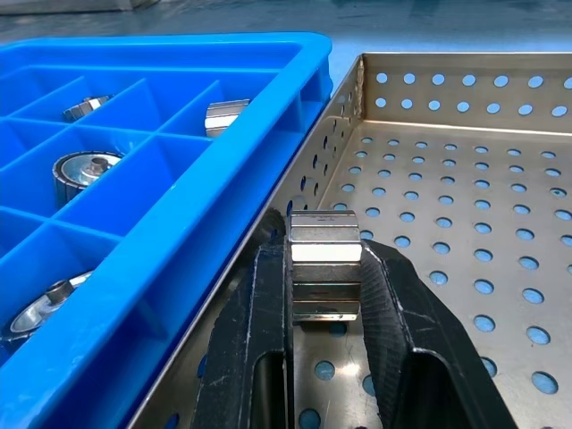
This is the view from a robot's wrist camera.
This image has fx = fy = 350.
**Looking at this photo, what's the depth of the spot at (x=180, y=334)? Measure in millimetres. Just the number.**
78

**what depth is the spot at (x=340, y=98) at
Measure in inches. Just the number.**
6.6

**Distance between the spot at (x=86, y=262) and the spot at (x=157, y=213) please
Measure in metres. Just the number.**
0.050

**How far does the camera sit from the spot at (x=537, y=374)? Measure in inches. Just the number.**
4.1

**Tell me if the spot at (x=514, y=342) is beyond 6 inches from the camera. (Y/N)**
N.

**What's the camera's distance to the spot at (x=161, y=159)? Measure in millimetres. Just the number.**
145

